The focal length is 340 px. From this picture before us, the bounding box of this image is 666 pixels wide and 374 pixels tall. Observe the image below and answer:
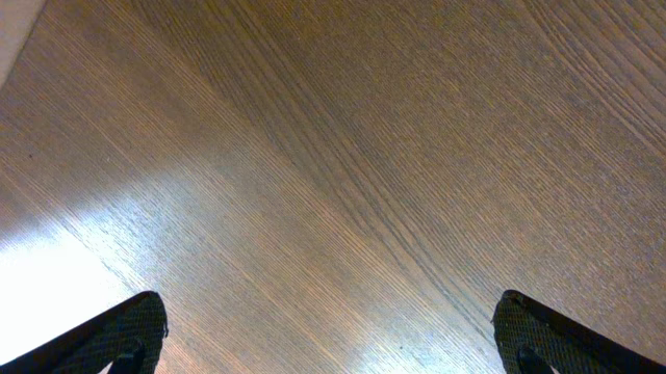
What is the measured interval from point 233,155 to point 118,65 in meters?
0.114

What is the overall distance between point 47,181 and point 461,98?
0.348 m

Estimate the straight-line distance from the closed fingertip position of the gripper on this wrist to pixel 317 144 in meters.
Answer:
0.161

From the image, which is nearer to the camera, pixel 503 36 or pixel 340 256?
pixel 503 36

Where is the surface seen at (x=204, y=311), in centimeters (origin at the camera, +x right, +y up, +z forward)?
(-11.4, -10.8, 29.5)

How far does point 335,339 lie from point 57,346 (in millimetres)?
239

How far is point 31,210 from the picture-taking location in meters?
0.305

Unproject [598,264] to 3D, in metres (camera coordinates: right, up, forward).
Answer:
(0.178, -0.052, 0.225)

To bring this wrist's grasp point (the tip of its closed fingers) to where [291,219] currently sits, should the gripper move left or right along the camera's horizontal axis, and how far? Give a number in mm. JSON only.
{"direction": "left", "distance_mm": 32}

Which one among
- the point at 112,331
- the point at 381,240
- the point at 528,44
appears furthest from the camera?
the point at 381,240

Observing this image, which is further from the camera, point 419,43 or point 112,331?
point 419,43

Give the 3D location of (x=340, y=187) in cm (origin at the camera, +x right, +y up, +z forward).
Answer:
(0.4, 0.0, 24.7)

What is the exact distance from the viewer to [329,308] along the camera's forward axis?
10.66 inches

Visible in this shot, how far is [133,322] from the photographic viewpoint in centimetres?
8.1

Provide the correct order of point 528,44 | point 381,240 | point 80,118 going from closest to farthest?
point 528,44
point 381,240
point 80,118

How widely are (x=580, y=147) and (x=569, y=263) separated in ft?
0.261

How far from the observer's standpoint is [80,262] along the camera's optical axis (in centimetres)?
30.8

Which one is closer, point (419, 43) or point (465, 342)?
point (419, 43)

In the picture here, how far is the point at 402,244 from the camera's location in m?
0.248

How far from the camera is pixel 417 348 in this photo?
264mm

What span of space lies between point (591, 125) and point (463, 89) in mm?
81

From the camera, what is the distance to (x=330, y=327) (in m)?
0.275

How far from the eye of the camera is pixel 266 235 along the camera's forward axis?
0.875ft

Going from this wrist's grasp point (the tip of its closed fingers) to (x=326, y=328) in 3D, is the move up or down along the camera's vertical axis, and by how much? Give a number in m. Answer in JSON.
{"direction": "down", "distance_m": 0.082}

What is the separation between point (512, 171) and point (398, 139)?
0.256 feet

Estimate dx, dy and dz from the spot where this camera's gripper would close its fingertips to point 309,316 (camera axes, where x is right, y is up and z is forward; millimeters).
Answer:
(-20, -71, 181)

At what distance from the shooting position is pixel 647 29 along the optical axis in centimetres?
19.2
